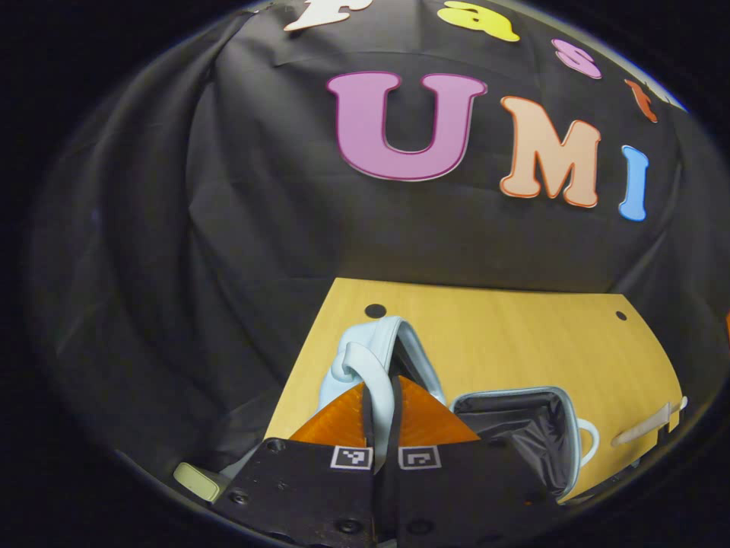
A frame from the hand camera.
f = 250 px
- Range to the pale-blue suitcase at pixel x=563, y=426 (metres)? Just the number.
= 0.220
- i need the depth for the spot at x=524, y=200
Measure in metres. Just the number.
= 0.468
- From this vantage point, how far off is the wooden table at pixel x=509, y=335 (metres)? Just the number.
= 0.489
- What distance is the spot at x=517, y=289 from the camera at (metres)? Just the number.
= 0.629
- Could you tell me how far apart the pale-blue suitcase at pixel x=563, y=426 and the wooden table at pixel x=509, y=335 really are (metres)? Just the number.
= 0.297
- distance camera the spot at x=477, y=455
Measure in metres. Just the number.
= 0.053
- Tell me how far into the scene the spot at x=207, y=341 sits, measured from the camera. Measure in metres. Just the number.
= 0.633
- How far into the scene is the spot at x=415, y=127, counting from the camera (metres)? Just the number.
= 0.409
